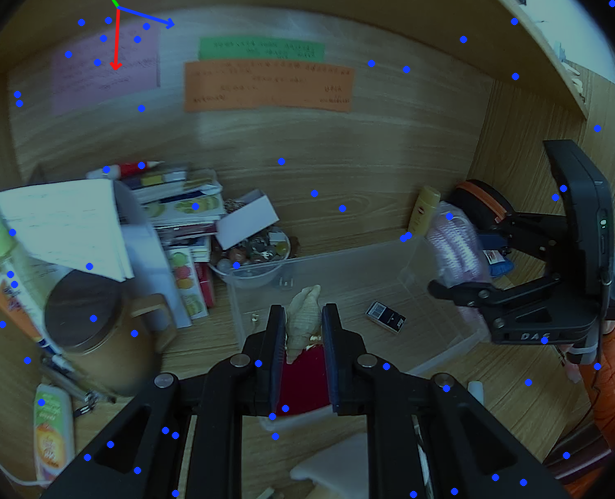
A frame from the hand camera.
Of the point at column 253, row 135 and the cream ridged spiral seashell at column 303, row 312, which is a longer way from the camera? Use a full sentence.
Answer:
Of the pair the point at column 253, row 135 and the cream ridged spiral seashell at column 303, row 312, the one farther out is the point at column 253, row 135.
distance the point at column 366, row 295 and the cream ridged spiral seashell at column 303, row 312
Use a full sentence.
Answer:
The point at column 366, row 295 and the cream ridged spiral seashell at column 303, row 312 sit about 22.2 centimetres from each other.
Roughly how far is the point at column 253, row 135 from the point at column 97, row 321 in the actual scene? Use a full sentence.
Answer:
The actual distance between the point at column 253, row 135 and the point at column 97, row 321 is close to 25.3 centimetres.
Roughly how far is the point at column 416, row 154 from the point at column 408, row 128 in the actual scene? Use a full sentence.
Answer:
The point at column 416, row 154 and the point at column 408, row 128 are 5.4 centimetres apart.
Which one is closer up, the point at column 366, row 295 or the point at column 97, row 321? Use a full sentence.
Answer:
Of the two, the point at column 366, row 295 and the point at column 97, row 321, the one nearest the camera is the point at column 97, row 321.
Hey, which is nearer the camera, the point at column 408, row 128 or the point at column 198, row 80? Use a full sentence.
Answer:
From the camera's viewpoint, the closer of the point at column 408, row 128 and the point at column 198, row 80 is the point at column 198, row 80.
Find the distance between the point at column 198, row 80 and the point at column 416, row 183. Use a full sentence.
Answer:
distance from the point at column 198, row 80 to the point at column 416, row 183 is roughly 38.0 centimetres
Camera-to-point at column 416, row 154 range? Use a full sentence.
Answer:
The depth at the point at column 416, row 154 is 37.6 centimetres.
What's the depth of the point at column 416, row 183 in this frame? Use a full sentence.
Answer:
Measured from the camera, the point at column 416, row 183 is 41.6 centimetres away.
